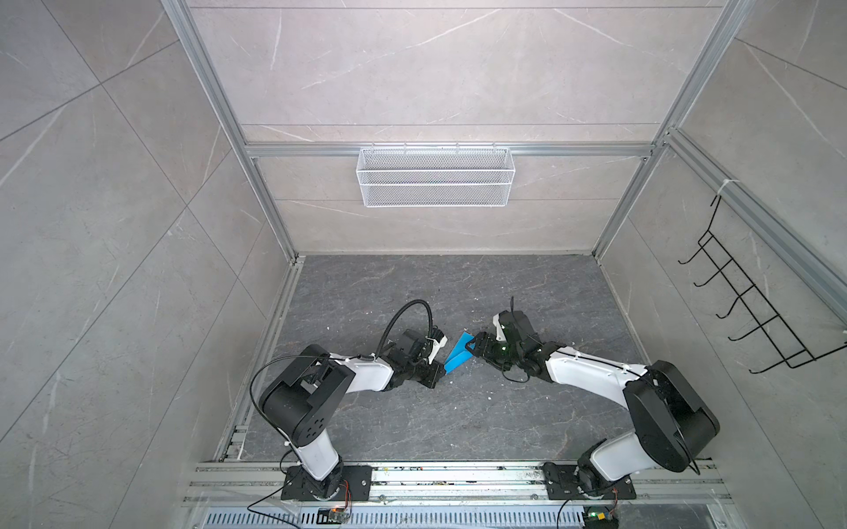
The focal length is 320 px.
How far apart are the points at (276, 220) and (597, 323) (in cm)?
113.5
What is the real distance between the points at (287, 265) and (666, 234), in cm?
129.6
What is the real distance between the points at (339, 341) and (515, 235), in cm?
73.6
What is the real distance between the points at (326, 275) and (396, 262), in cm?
25.7
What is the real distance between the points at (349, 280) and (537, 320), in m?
0.662
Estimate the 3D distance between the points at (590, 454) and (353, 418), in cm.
56.4
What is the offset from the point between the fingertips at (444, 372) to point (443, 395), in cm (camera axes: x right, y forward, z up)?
-0.5, -3.2, -5.3
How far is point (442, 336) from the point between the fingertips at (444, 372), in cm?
12.6
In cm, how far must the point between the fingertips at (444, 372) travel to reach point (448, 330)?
14.6
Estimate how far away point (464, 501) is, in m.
0.729
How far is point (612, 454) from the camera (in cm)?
58.9
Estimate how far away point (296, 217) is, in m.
1.150
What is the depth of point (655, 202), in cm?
98.0
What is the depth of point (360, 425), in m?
0.835
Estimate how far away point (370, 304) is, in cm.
108.7
